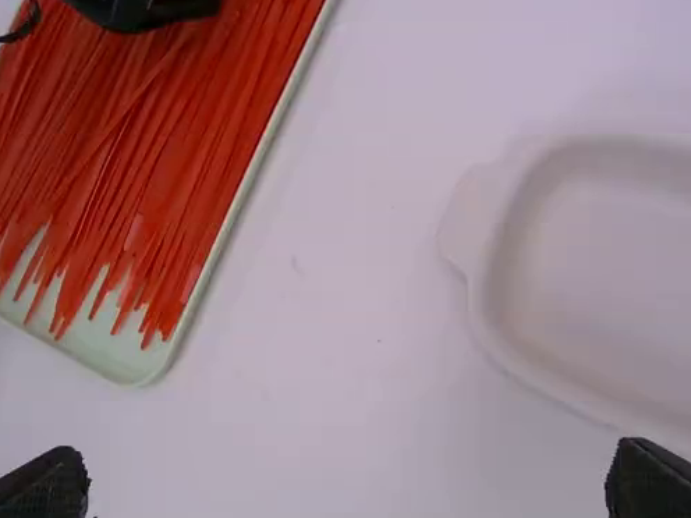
(1) What advance is still needed to bring the fingertips level with the white oval dish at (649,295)?
Solution: roughly 0.191 m
(2) What advance is still needed to bring the fingertips level with the tray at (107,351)?
Solution: roughly 0.244 m
(3) If you want to line up with the white oval dish, is it a left or a right move?
Solution: right
